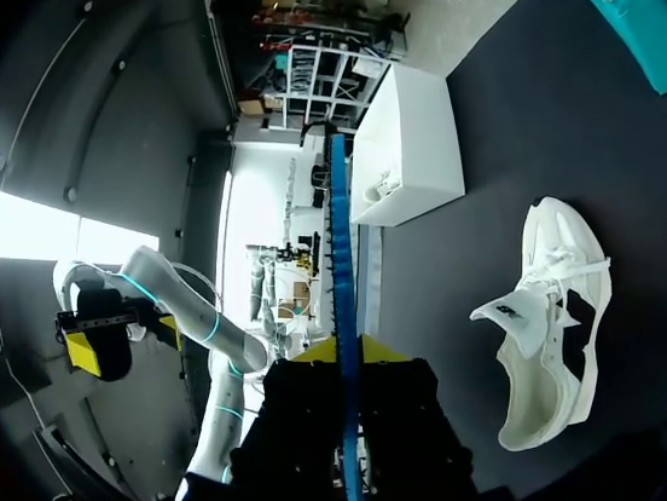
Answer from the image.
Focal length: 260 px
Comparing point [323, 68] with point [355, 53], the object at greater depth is point [323, 68].
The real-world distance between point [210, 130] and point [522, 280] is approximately 5.60 meters.
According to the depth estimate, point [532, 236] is 0.22 meters from the camera.
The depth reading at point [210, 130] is 4.39 meters.
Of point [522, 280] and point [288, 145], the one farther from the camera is point [288, 145].
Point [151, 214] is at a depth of 3.24 meters.
